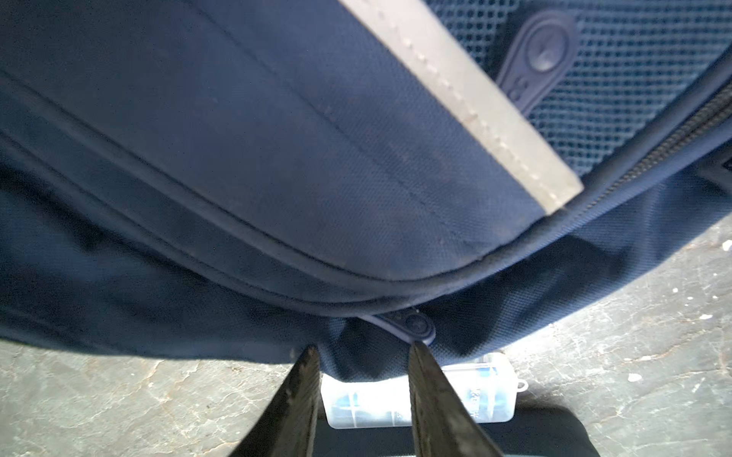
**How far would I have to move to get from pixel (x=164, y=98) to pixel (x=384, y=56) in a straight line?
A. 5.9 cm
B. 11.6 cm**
A. 5.9 cm

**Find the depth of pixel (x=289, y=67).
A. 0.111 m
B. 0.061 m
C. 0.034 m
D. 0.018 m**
B. 0.061 m

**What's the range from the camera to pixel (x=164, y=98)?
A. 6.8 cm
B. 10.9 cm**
A. 6.8 cm

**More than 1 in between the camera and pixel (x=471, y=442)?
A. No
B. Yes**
B. Yes

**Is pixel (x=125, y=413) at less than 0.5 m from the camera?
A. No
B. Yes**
B. Yes

